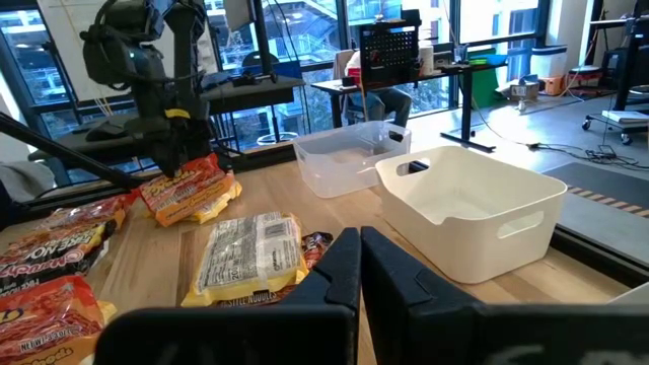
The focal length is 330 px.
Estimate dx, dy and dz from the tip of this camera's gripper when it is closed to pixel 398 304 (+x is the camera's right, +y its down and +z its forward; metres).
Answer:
(0.002, 0.005, -0.045)

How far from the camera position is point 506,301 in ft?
1.00

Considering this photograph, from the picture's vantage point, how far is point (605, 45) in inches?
185.81

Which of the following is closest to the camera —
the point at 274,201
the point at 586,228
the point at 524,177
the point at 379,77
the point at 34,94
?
the point at 524,177

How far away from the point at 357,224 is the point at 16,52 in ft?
12.49

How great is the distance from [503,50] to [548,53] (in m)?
0.58

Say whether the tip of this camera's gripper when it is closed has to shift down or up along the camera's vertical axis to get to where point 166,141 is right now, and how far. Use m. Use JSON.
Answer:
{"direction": "up", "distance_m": 0.083}

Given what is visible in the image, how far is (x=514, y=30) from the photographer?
15.243ft

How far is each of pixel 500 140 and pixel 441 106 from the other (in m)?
1.46

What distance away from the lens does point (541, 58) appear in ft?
15.18

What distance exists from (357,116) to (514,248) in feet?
9.86

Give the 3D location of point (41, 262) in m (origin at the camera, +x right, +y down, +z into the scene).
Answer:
(-0.372, 0.101, 0.417)

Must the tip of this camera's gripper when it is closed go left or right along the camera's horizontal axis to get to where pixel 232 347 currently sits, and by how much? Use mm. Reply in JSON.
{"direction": "left", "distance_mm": 22}

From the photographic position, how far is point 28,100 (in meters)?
2.94

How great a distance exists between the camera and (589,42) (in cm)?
445.8

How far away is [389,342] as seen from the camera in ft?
0.23

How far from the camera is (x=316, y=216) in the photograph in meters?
0.51

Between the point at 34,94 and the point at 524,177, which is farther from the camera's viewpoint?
the point at 34,94

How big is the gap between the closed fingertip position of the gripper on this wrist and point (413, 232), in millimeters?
299

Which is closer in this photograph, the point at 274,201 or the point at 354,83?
the point at 274,201

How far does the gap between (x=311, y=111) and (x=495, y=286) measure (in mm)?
3297

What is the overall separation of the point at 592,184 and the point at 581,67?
10.589 feet

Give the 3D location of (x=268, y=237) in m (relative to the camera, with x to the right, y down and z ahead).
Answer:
(-0.066, 0.057, 0.342)

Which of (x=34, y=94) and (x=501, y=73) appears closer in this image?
(x=34, y=94)

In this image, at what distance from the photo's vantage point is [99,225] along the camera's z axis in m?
0.49

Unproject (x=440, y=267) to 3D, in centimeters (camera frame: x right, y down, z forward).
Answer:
(11.8, 9.1, 35.6)

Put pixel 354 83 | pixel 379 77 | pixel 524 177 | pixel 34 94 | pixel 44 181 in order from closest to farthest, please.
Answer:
pixel 524 177
pixel 44 181
pixel 379 77
pixel 354 83
pixel 34 94
